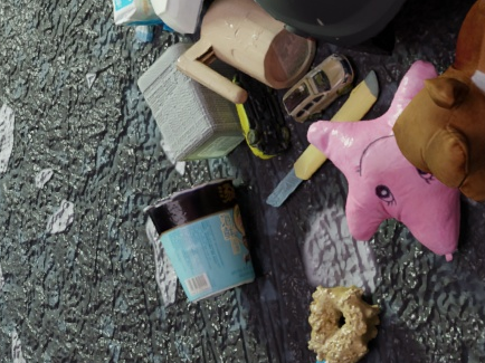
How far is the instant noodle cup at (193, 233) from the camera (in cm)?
116.8
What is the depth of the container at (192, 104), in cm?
119.2
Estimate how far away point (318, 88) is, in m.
1.077
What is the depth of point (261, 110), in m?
1.135
